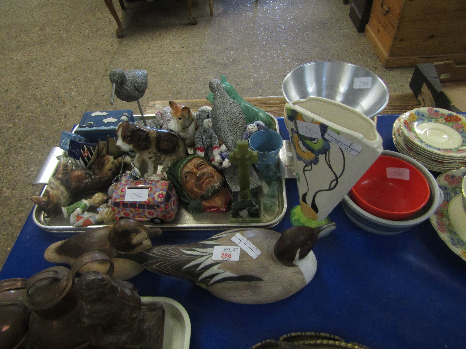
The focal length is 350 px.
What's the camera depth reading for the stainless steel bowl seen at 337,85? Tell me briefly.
Maybe 850 mm.

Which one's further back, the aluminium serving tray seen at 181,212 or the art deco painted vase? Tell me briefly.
Looks like the aluminium serving tray.

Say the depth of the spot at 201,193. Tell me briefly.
It's roughly 650 mm from the lens.

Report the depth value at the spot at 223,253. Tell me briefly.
It's about 557 mm away.

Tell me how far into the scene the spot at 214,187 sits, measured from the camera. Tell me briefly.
647 mm.

